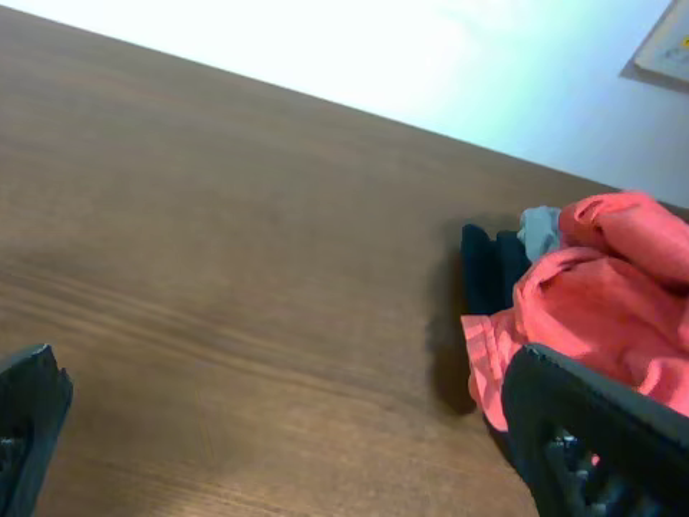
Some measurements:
**Does the shirt at (632, 293) lie closer than 19 cm to the tips of the claw? (yes/no)**
No

